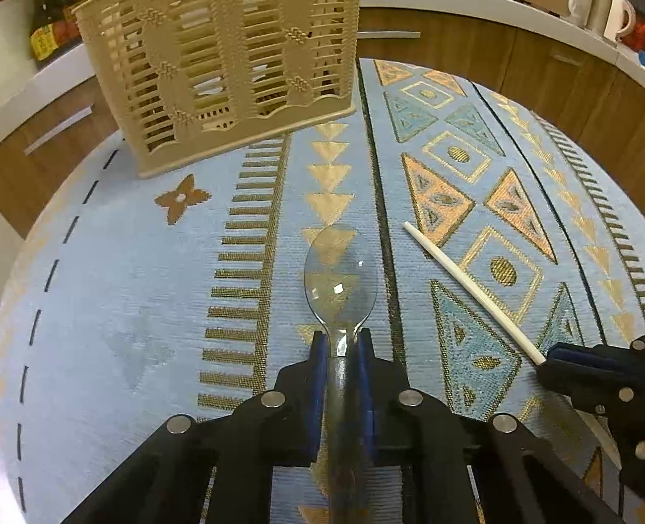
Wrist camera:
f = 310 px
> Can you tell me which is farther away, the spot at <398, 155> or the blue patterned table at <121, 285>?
the spot at <398, 155>
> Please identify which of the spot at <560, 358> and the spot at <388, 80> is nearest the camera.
the spot at <560, 358>
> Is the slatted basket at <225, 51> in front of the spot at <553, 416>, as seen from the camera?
no
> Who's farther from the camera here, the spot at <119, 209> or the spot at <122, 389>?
the spot at <119, 209>
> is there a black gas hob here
no
